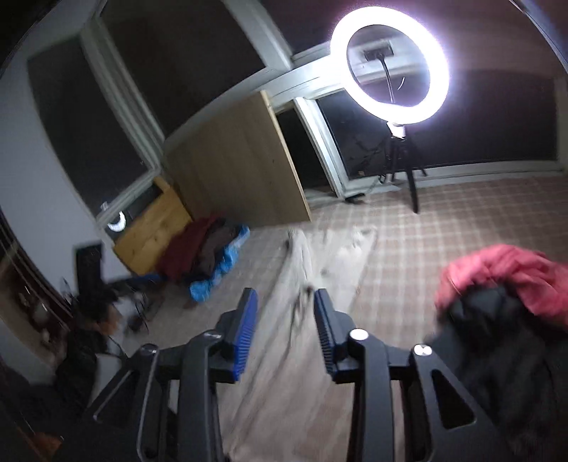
[request] In the actual world, the checked floor near [443, 220] is how far from the point at [332, 316]? Reply in plain English.
[reply] Going straight from the checked floor near [443, 220] to the point at [332, 316] covers 44.6 centimeters.
[request] In the actual world, the point at [220, 80] is how far from the point at [271, 56]? Reply in plain English.
[reply] Going straight from the point at [220, 80] to the point at [271, 56] covers 21.9 centimeters.
[request] In the actual world, the point at [265, 125] is how far from the point at [449, 236]? Reply in plain English.
[reply] Going straight from the point at [265, 125] to the point at [449, 236] covers 53.6 centimeters.
[request] In the actual world, the point at [297, 277] is how far from the point at [219, 73]? Reply in plain English.
[reply] Going straight from the point at [297, 277] to the point at [219, 73] covers 67.7 centimeters.
[request] What's the distance to the checked floor near [443, 220] from the camera position? Reply in plain English.
[reply] The distance between the lens and the checked floor near [443, 220] is 38.4 centimeters.
[request] Looking at this photo, is the point at [271, 56] farther from the camera than the point at [449, 236]? (Y/N)
[reply] Y
[request] hey which is further back, the point at [332, 316] or the point at [265, 125]
Reply in plain English.
[reply] Comparing the point at [332, 316] with the point at [265, 125], the object at greater depth is the point at [265, 125].
